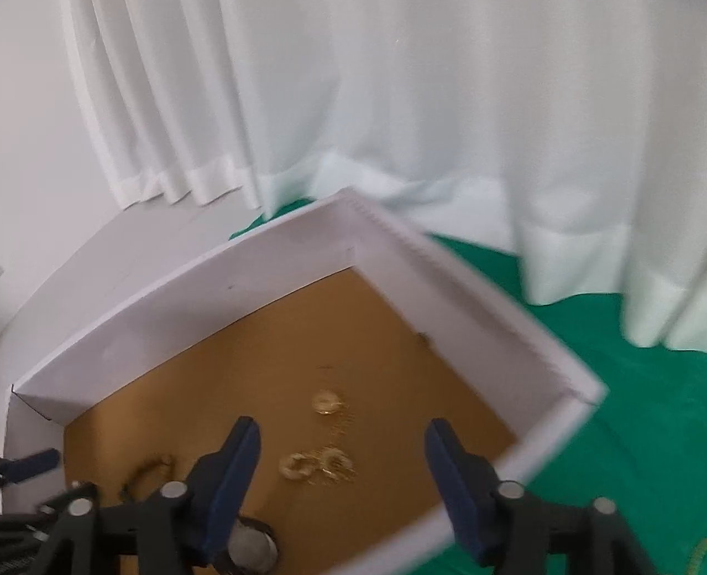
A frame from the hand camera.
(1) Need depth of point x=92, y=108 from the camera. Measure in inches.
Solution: The camera is 23.4in from point x=92, y=108.
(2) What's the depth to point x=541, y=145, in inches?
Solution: 10.7in, roughly.
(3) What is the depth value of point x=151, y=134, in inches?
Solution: It's about 23.9in away.
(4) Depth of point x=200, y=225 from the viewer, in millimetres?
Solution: 616mm, roughly.
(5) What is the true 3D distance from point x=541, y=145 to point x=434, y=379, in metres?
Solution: 0.251m or so.
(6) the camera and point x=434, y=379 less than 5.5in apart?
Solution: Nope.
